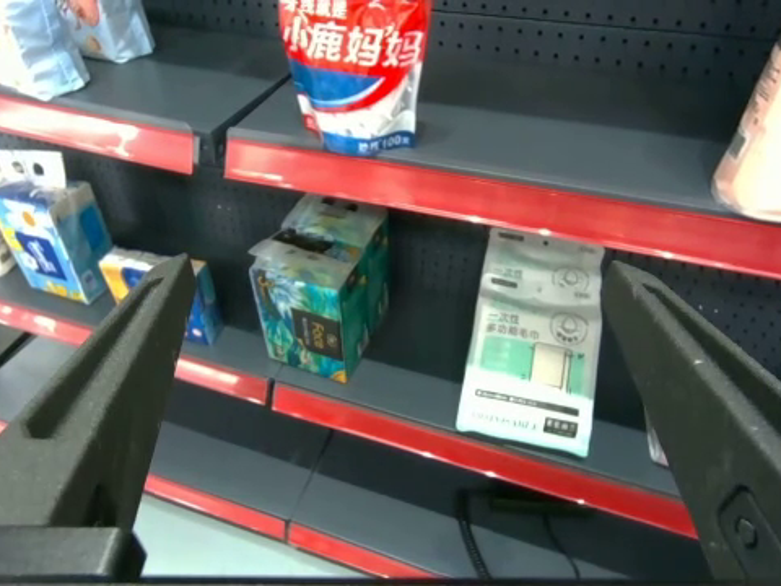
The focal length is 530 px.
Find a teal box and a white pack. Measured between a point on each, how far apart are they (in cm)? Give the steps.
Teal box: at (49, 218), depth ≈ 76.7 cm
White pack: at (527, 393), depth ≈ 69.5 cm
Gap in the image plane ≈ 71.2 cm
Depth gap = 76.7 - 69.5 = 7.2 cm
Total distance = sqrt(gap in the image plane^2 + depth gap^2) = sqrt(71.2^2 + 7.2^2) = 71.6 cm
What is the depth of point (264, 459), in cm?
102.9
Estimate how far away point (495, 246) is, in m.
0.78
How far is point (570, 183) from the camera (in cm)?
44.8
